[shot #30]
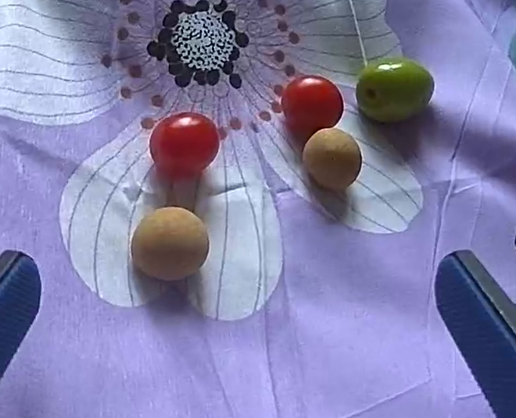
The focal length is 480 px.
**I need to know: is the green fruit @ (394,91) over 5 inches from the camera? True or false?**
true

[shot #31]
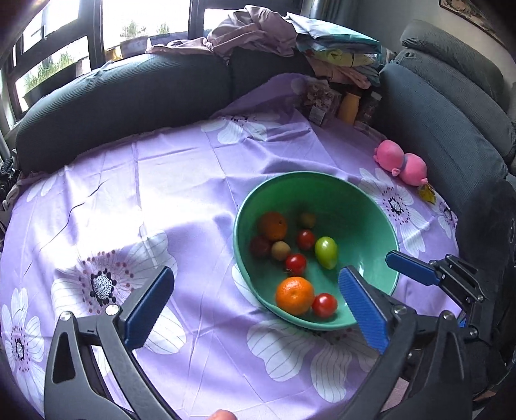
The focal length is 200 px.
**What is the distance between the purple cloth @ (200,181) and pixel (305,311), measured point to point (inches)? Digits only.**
10.3

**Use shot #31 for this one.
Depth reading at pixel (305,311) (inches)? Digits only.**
7.8

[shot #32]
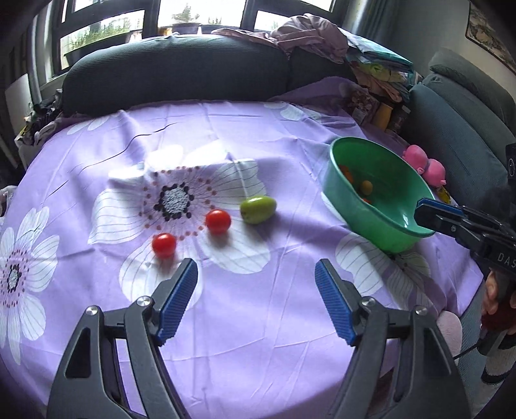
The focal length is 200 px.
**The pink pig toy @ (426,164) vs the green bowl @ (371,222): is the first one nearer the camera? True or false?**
false

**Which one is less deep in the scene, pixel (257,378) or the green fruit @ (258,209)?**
pixel (257,378)

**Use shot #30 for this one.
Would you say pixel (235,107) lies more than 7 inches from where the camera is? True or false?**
true

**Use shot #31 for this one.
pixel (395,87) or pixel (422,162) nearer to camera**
pixel (422,162)

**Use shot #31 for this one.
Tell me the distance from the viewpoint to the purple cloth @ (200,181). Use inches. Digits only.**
13.1

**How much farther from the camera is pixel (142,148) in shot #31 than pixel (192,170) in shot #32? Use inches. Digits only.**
5.4

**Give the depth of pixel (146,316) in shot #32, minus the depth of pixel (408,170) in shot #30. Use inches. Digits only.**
-6.5

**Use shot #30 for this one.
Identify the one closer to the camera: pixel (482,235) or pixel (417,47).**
pixel (482,235)

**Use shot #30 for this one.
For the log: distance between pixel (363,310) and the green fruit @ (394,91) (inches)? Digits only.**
4.2

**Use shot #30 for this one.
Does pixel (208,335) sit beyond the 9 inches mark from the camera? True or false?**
false

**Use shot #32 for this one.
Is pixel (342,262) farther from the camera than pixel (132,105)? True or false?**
false

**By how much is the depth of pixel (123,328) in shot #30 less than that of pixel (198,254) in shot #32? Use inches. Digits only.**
2.1

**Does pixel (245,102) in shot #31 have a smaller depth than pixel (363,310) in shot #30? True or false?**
false

